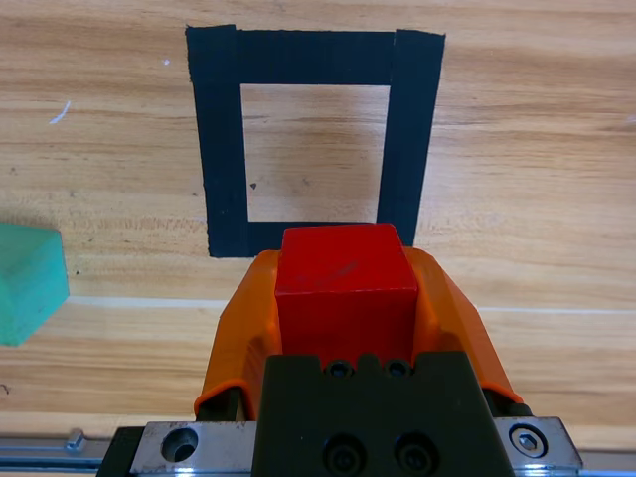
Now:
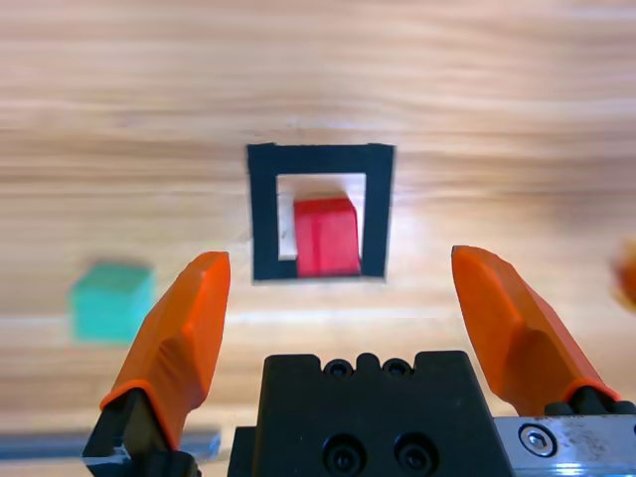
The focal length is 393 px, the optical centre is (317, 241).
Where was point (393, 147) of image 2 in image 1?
[439, 37]
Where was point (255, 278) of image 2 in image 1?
[212, 246]
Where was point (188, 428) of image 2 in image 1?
hidden
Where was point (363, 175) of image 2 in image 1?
[385, 88]
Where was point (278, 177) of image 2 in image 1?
[244, 88]
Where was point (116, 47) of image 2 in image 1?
out of view
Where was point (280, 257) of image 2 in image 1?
[251, 217]
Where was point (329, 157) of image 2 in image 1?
[329, 54]
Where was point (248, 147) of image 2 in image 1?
[189, 31]
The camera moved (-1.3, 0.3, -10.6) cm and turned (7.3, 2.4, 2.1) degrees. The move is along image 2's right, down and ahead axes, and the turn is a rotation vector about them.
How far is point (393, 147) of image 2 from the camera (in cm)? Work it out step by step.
In image 1: (439, 37)
Lens distortion: small
Without the rotation = (439, 37) rotated by (-7.3, -2.4, -2.1) degrees = (409, 95)
Shift in y = 95 - 147 = -52 px
Pixels from centre = 95 - 241 = -146 px
Depth = (focal length * move down - pixels from centre * move ahead) / shift = (393 * 0.3 - (-146) * (-10.6)) / (-52) = (117.9 - 1547.6) / (-52) = -1429.7 / (-52) = 27.5 cm
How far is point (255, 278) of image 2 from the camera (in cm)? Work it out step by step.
In image 1: (212, 246)
Lens distortion: small
Without the rotation = (212, 246) rotated by (-7.3, -2.4, -2.1) degrees = (194, 301)
Shift in x = 194 - 255 = -61 px
Pixels from centre = 194 - 317 = -123 px
Depth = (focal length * move right - pixels from centre * move ahead) / shift = (393 * (-1.3) - (-123) * (-10.6)) / (-61) = (-510.9 - 1303.8) / (-61) = -1814.7 / (-61) = 29.7 cm
